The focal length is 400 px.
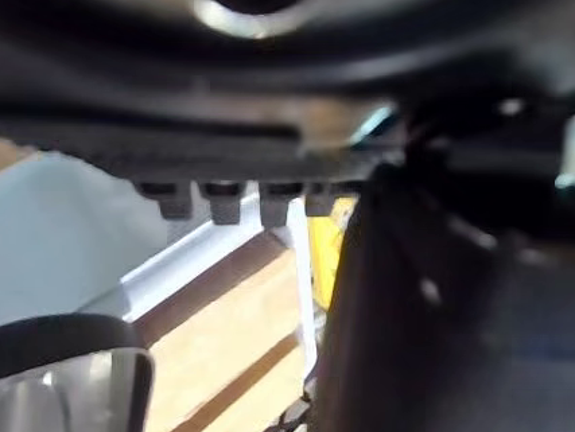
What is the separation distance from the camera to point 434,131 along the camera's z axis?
5.5 cm

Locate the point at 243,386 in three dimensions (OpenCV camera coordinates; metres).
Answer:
(-0.049, 0.188, 0.424)

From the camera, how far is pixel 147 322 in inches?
11.72

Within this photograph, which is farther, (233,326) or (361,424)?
(233,326)

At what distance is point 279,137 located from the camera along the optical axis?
0.061m

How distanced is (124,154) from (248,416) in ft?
1.566

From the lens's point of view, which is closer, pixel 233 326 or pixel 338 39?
pixel 338 39

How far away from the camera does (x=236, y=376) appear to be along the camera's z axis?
0.400 m

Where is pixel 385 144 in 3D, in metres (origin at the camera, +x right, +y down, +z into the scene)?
(0.015, -0.010, 0.062)

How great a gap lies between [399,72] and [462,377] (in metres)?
0.037

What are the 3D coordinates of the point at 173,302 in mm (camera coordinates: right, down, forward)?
(-90, 68, 306)

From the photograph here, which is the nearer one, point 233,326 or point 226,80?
point 226,80

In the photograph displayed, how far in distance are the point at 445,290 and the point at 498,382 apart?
1.2 centimetres

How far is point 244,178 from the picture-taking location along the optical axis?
0.078 m

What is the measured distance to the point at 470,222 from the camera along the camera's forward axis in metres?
0.044

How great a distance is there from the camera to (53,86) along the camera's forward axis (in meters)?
0.052

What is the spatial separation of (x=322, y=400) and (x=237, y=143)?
4.4cm

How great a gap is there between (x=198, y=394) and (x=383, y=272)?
0.375 meters

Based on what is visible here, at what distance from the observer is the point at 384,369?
52mm

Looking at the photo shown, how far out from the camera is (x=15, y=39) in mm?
48

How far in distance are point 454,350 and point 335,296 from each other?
20 mm
